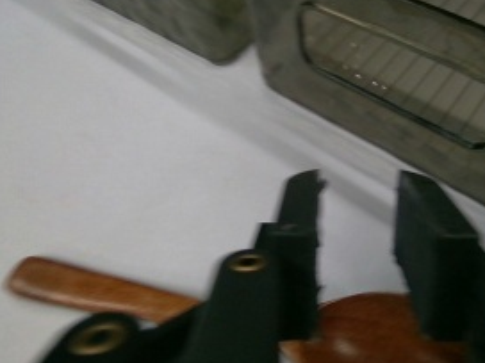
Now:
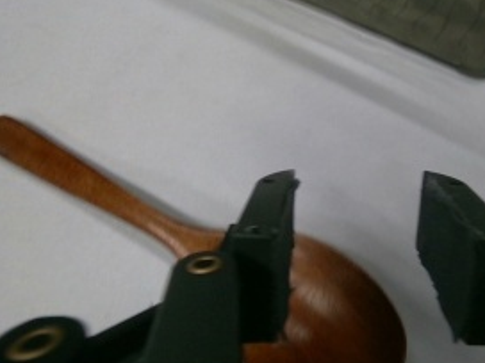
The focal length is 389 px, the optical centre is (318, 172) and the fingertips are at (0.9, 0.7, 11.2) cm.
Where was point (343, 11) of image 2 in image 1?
[394, 148]
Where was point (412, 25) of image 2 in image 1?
[467, 173]
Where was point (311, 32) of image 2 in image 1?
[359, 163]
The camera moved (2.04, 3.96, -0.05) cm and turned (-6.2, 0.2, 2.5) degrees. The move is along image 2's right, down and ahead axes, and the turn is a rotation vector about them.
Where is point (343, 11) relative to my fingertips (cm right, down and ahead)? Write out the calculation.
In image 1: (394, 148)
Lens distortion: small
With the camera's turn undone = (394, 148) rotated by (6.2, -0.2, -2.5) degrees = (392, 102)
Shift in y = 102 − 11 = 91 px
Pixels from centre = 102 − 172 = -70 px
Depth = (focal length × move down − pixels from centre × move ahead) / shift = (389 × 3.96 − (-70) × (-0.05)) / 91 = (1540.44 − 3.5) / 91 = 1536.94 / 91 = 16.9 cm
Right of the camera = (x − centre x) × depth / focal length = (343 − 318) × 16.9 / 389 = 1.1 cm
Down from the camera = (y − centre y) × depth / focal length = (11 − 172) × 16.9 / 389 = -7.0 cm
From the fingertips = (right, down, depth) − fingertips = (1.1, -7.0, 16.9) − (0.9, 0.7, 11.2) = (0.2, -7.7, 5.7) cm
Would the fingertips close on that exact spot? no
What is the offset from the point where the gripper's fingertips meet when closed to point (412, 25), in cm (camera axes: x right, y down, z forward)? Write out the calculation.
In image 1: (467, 173)
Lens distortion: small
With the camera's turn undone = (467, 173) rotated by (6.2, -0.2, -2.5) degrees = (465, 124)
Shift in y = 124 − 25 = 99 px
Pixels from centre = 124 − 172 = -48 px
Depth = (focal length × move down − pixels from centre × move ahead) / shift = (389 × 3.96 − (-48) × (-0.05)) / 99 = (1540.44 − 2.4) / 99 = 1538.04 / 99 = 15.5 cm
Right of the camera = (x − centre x) × depth / focal length = (412 − 318) × 15.5 / 389 = 3.7 cm
Down from the camera = (y − centre y) × depth / focal length = (25 − 172) × 15.5 / 389 = -5.9 cm
From the fingertips = (right, down, depth) − fingertips = (3.7, -5.9, 15.5) − (0.9, 0.7, 11.2) = (2.8, -6.6, 4.3) cm
Would the fingertips close on that exact spot? no
